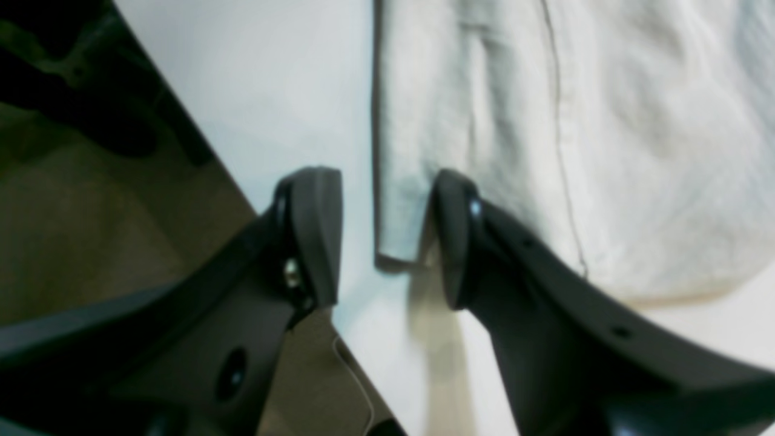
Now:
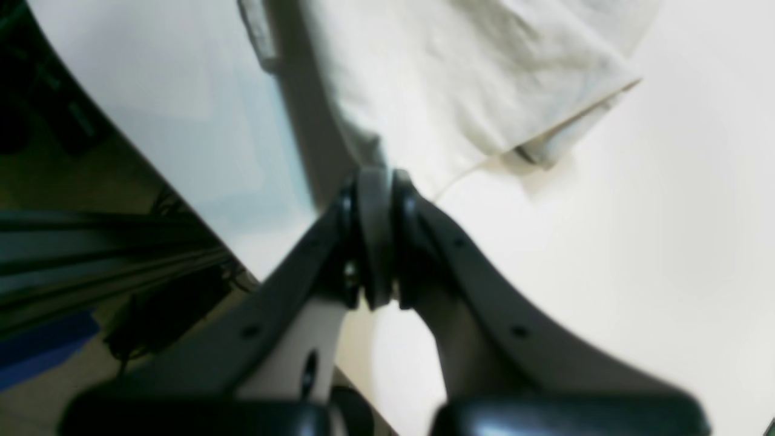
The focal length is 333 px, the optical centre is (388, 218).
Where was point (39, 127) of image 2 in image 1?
[168, 141]
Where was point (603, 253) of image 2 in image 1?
out of view
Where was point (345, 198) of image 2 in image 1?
on the gripper
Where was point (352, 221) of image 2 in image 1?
on the gripper
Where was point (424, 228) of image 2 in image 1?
on the gripper
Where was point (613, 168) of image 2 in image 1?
out of view
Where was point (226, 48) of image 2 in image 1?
[406, 163]
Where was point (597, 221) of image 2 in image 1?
out of view
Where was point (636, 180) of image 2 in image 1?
out of view
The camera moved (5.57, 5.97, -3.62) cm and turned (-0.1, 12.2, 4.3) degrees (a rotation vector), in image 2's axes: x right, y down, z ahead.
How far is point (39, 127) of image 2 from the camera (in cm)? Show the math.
Match in image 1: (168, 141)
Lens distortion: too large to triangulate
Depth ~ 77.9 cm
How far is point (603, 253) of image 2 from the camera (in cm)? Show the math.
Match in image 1: out of view, so can't triangulate
Depth ~ 18.8 cm
